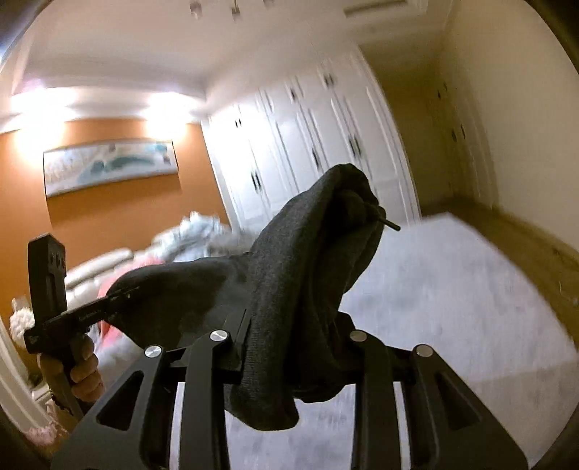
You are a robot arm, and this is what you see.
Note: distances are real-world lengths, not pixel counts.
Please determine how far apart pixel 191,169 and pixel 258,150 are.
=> 2.8 feet
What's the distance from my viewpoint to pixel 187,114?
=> 7.8 feet
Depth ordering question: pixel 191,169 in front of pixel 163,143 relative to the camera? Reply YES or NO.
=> NO
